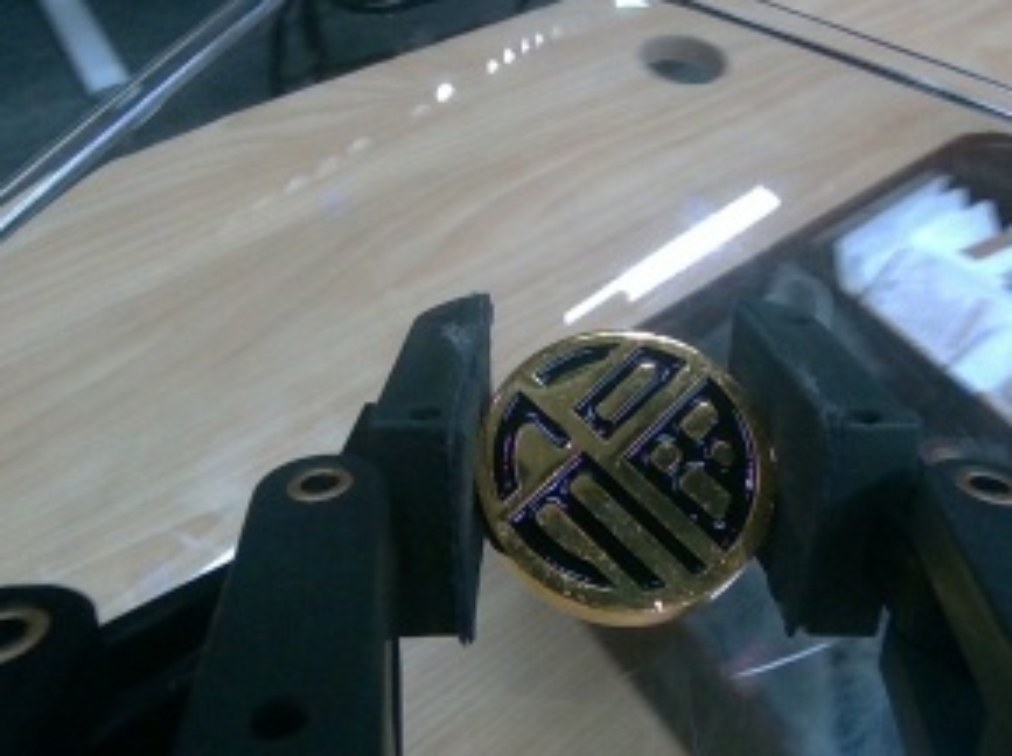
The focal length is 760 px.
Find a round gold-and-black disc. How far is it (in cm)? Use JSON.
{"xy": [625, 481], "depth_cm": 9.0}
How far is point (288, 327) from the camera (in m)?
0.296
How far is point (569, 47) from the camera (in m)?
0.425
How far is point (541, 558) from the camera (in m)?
0.086
